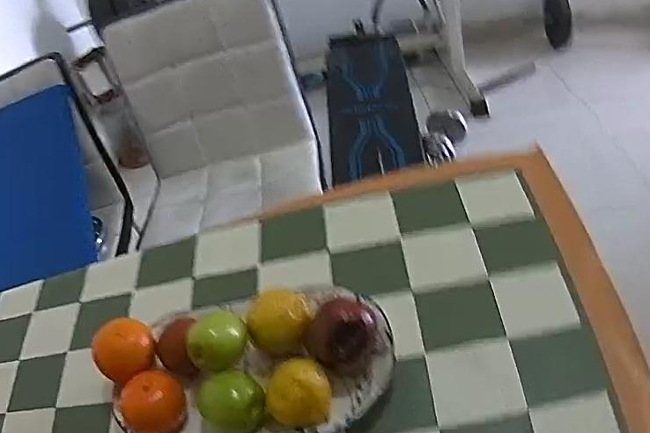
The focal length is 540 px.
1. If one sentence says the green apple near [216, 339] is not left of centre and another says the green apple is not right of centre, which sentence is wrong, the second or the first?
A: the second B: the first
B: the first
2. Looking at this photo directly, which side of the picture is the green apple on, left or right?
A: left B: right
A: left
